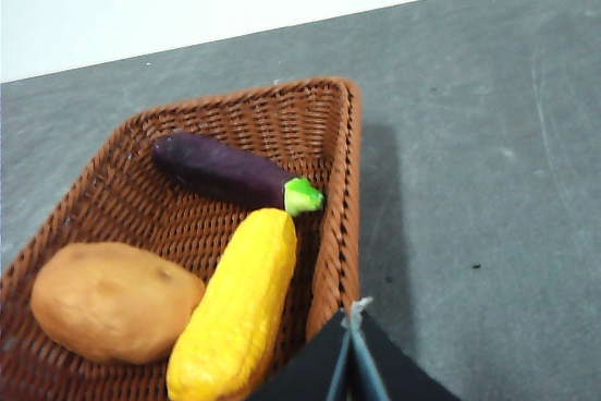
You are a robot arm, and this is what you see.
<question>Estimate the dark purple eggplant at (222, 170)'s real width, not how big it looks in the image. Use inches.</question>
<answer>About 1.5 in.</answer>
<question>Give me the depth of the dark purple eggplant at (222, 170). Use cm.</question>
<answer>About 34.0 cm.</answer>
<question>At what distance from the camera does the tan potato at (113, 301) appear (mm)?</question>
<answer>About 230 mm.</answer>
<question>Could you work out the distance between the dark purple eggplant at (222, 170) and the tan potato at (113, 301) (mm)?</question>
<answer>About 133 mm.</answer>
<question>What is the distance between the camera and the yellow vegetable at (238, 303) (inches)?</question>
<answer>About 9.1 in.</answer>
